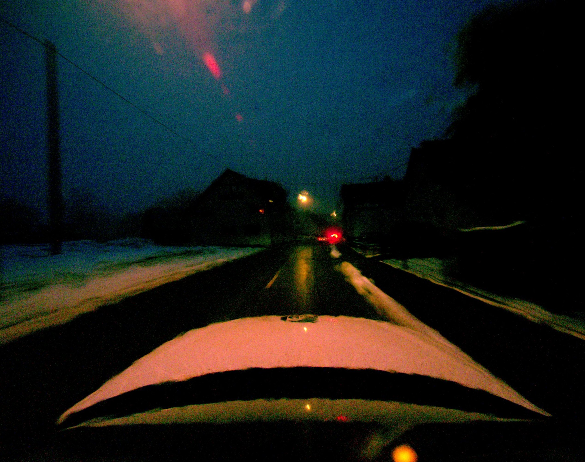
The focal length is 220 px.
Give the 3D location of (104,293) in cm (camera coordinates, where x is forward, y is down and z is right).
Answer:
(531, 143, -435)

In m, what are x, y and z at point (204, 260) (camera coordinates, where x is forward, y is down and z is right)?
(11.49, 1.45, -4.41)

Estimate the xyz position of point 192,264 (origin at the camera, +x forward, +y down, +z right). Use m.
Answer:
(9.83, 1.41, -4.28)

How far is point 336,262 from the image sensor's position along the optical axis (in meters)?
11.6

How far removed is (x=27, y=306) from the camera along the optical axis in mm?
4294

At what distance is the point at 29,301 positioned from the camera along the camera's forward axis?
14.9ft

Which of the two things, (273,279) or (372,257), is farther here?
(372,257)

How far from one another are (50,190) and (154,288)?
36.8 feet

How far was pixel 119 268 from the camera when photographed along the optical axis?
751 centimetres

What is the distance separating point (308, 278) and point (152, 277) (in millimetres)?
4915

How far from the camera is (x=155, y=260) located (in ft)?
30.9

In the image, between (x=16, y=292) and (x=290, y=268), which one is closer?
(x=16, y=292)

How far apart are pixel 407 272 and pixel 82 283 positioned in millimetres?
9339

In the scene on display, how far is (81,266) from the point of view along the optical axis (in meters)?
7.35

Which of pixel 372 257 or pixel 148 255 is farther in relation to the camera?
pixel 372 257

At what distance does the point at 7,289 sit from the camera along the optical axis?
4.95m

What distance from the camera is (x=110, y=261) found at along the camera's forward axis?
849 centimetres

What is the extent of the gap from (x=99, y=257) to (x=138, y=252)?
85.1 inches

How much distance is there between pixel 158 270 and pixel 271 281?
13.7 ft

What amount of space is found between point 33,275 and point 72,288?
5.80 feet

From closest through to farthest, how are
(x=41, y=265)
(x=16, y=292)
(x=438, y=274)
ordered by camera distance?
1. (x=16, y=292)
2. (x=438, y=274)
3. (x=41, y=265)

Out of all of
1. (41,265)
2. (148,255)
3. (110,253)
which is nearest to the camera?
(41,265)

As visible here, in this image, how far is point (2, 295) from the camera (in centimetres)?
469
